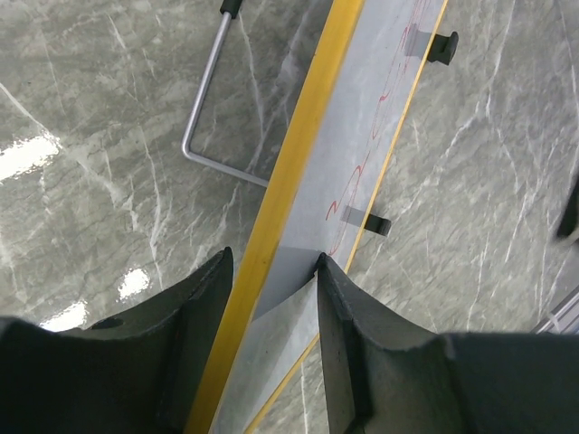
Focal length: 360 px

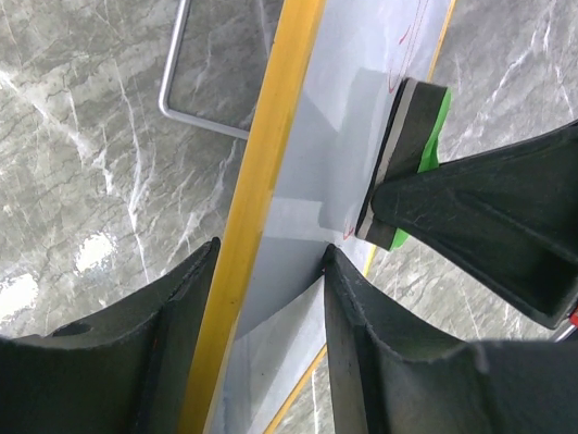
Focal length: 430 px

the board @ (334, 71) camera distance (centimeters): 9.2
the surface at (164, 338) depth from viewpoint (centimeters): 8.2
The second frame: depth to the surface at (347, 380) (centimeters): 8.4
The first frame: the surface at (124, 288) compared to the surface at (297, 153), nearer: surface at (297, 153)
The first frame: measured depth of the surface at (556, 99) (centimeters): 38.7
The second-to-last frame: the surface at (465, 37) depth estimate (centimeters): 30.8
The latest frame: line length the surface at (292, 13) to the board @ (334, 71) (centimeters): 2.2
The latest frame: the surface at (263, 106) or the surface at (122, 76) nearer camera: surface at (263, 106)
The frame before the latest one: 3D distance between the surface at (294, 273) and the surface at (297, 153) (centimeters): 4.5
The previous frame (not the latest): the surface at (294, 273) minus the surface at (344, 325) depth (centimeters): 3.8
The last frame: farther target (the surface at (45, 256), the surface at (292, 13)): surface at (45, 256)
